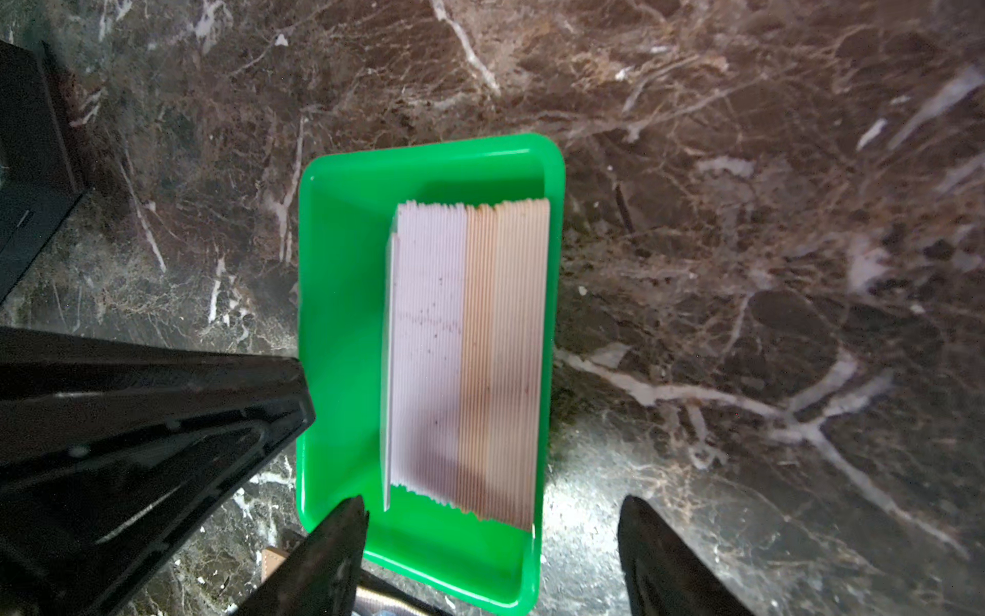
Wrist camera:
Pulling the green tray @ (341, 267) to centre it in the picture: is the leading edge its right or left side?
Right.
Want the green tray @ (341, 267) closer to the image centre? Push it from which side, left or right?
Left.
